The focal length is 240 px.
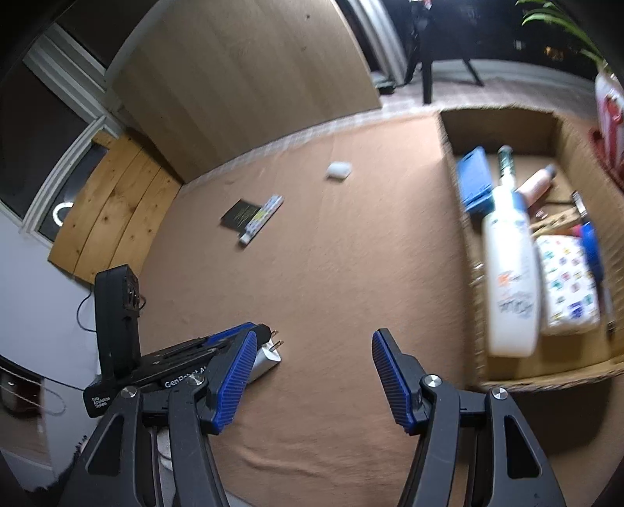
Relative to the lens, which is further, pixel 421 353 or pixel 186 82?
pixel 186 82

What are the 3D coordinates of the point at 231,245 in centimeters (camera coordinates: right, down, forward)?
(-12.1, -3.7, 34.3)

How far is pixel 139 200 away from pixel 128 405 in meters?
0.659

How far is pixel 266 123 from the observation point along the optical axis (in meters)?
0.411

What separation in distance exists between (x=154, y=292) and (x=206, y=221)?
7.41 inches

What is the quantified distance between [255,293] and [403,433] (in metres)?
0.216

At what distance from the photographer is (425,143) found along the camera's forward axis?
256mm

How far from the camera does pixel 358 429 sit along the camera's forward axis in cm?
16.4

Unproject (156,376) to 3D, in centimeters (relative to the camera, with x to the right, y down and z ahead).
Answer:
(-10.0, 6.7, 11.9)

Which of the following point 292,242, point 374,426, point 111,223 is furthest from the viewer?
point 111,223

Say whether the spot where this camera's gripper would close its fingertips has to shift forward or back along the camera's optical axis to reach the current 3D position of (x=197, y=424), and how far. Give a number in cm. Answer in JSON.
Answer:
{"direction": "back", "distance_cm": 7.7}

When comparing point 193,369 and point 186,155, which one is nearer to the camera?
point 193,369

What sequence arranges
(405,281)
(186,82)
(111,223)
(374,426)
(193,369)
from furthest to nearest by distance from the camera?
1. (111,223)
2. (186,82)
3. (405,281)
4. (374,426)
5. (193,369)

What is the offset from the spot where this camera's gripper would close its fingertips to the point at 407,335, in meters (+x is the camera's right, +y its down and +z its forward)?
(0.076, 0.016, 0.053)

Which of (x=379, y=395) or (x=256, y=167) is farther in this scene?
(x=256, y=167)

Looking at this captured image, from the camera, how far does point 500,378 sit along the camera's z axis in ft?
0.412

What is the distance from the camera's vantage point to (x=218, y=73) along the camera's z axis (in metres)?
0.320

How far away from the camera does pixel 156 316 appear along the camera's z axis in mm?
378

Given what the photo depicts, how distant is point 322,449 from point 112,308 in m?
0.202

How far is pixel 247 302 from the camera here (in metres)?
0.281

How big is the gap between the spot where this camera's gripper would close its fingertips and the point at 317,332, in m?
0.095

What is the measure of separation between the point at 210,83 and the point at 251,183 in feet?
0.807

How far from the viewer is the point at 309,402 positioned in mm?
194

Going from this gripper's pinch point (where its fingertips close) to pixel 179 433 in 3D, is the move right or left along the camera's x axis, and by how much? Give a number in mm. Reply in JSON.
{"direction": "left", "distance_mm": 38}

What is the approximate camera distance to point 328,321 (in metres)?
0.222

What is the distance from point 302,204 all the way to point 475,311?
0.248 meters

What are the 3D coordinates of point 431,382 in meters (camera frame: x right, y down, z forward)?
(0.043, 0.040, 0.073)
